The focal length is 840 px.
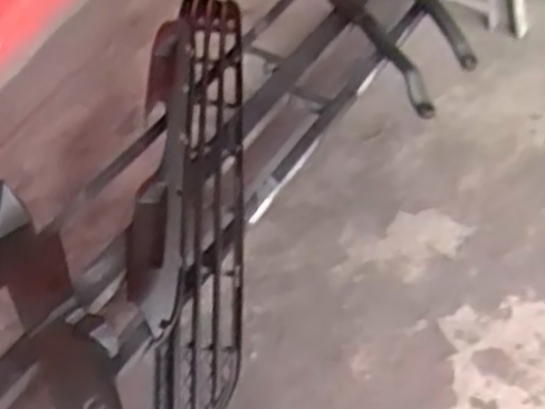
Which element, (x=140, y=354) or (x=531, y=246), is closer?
(x=140, y=354)

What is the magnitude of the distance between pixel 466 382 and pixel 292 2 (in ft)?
2.817

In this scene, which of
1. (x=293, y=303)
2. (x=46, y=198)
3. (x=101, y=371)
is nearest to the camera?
(x=101, y=371)

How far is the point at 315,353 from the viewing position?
1.541m

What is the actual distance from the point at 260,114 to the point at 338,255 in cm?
32.7

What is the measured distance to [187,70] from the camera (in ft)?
4.723

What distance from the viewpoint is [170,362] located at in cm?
113.3

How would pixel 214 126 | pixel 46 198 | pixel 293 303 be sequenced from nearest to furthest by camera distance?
pixel 214 126
pixel 293 303
pixel 46 198

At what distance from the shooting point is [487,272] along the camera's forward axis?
5.425 feet

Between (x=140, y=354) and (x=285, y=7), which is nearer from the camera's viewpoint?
(x=140, y=354)

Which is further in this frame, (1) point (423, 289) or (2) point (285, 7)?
(2) point (285, 7)

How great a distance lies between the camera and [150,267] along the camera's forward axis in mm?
1193

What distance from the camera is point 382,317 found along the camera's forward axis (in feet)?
5.238

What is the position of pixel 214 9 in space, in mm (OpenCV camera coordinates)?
(-109, -367, 1623)

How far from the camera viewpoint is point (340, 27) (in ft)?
5.568

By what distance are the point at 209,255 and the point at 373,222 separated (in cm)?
53.7

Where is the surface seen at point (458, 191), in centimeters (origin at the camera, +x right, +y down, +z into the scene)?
(38.1, -2.5, 174.8)

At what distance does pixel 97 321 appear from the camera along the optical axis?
1.110m

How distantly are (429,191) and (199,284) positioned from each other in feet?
2.384

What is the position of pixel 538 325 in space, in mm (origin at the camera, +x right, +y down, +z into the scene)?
(490, 224, 1551)

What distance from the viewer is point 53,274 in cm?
117.1

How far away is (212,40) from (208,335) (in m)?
0.657

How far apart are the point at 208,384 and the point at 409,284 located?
0.613m
